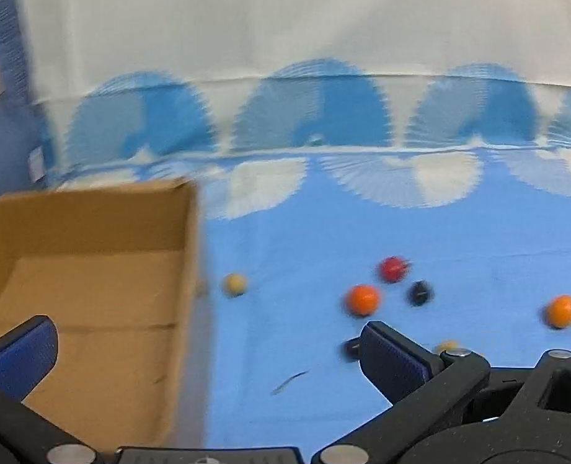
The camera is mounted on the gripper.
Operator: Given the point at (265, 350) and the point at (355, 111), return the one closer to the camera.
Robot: The point at (265, 350)
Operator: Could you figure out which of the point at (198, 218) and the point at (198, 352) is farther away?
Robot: The point at (198, 218)
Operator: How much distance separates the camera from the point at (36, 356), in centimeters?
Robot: About 10.6cm
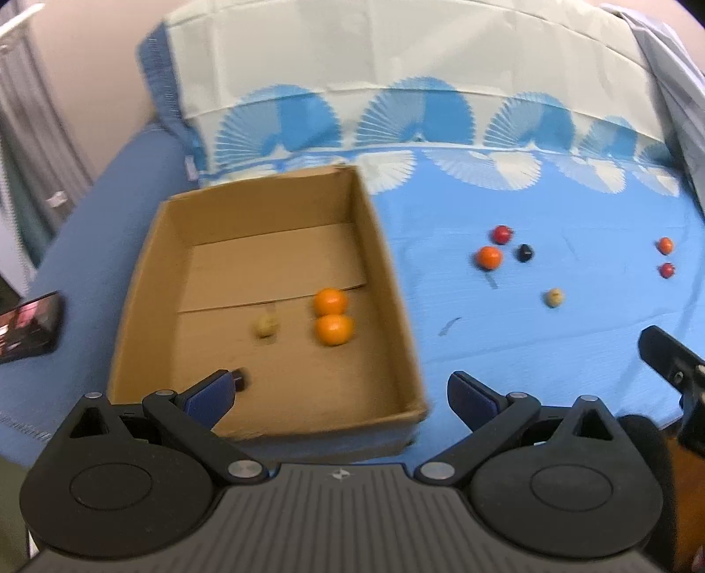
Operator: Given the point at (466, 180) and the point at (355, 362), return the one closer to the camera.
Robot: The point at (355, 362)
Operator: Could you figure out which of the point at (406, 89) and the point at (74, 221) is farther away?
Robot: The point at (406, 89)
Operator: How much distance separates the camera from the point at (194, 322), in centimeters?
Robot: About 41.0cm
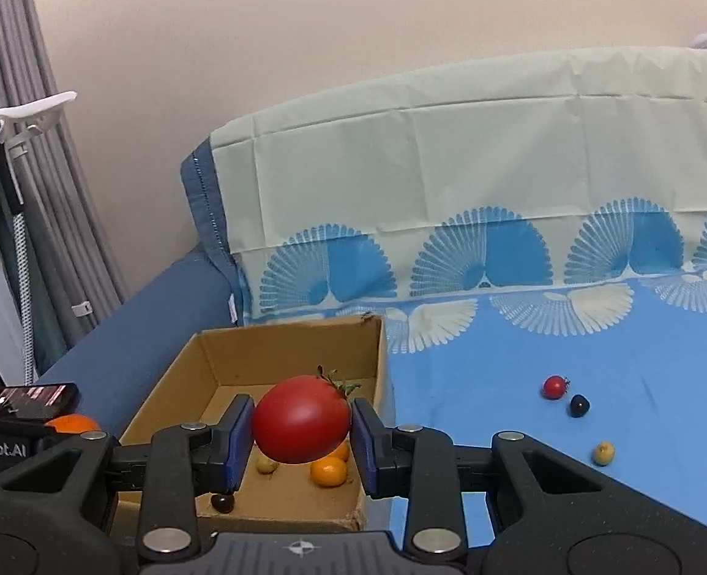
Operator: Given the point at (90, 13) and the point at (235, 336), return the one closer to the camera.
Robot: The point at (235, 336)
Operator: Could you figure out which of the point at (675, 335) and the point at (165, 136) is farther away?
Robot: The point at (165, 136)
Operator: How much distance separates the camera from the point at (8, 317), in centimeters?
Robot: About 103.2cm
